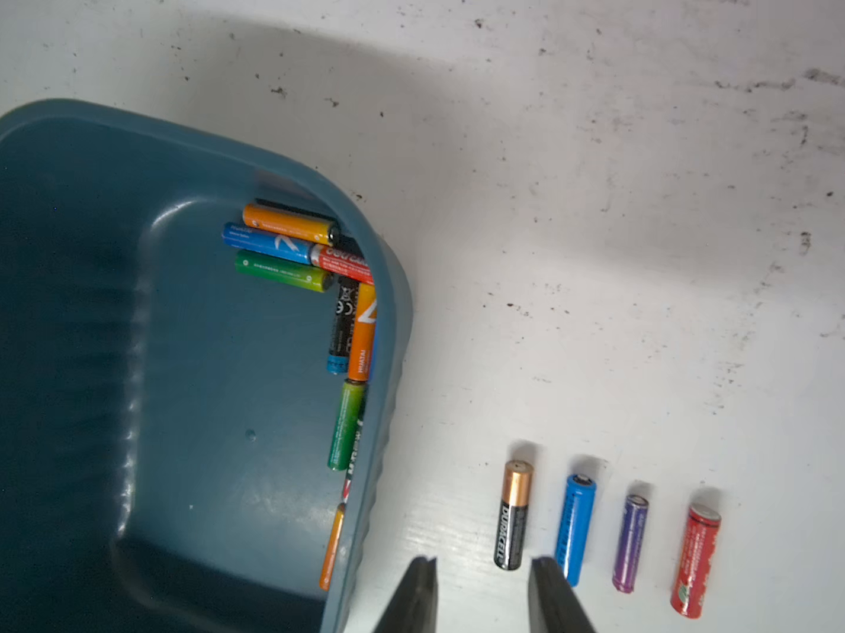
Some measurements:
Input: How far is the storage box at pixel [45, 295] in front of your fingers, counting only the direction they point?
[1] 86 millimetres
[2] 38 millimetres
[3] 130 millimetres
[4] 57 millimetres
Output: 1
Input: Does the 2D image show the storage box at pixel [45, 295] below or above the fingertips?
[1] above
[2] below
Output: 1
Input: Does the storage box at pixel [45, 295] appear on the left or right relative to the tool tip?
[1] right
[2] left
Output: 2
